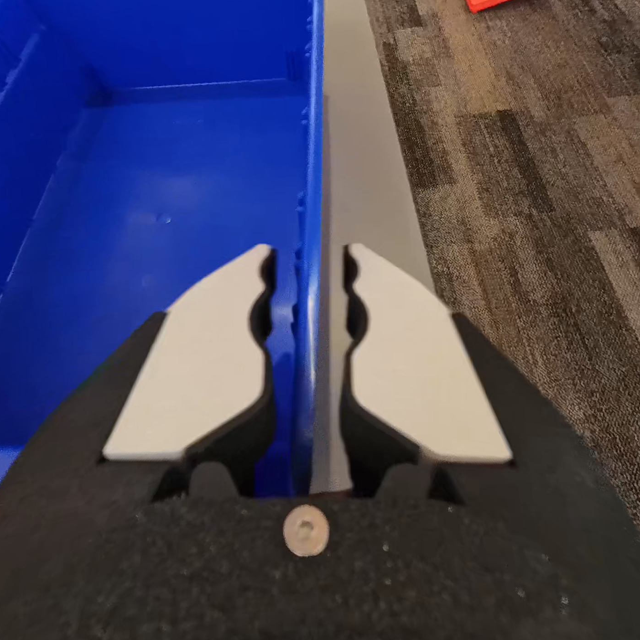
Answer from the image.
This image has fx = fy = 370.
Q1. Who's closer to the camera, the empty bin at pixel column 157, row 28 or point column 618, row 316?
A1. The empty bin at pixel column 157, row 28

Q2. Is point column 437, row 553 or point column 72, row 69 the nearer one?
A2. Point column 437, row 553

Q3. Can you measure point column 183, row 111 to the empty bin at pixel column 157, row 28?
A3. 5.5 centimetres

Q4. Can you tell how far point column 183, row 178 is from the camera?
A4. 23.8 centimetres

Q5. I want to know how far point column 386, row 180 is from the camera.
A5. 23.1 centimetres

